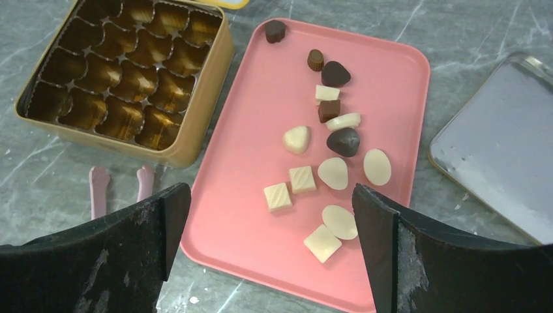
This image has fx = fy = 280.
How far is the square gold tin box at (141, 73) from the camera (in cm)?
30.0
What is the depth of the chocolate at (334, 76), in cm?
33.2
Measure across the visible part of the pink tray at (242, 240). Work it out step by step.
Physical size ≈ 30.7 cm
Edge pixels: (271, 286), (353, 34)
Apparent size = √((353 − 271)² + (286 − 34)²) = 265 px
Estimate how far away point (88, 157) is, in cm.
32.8
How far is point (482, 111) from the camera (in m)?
0.326
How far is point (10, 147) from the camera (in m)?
0.336
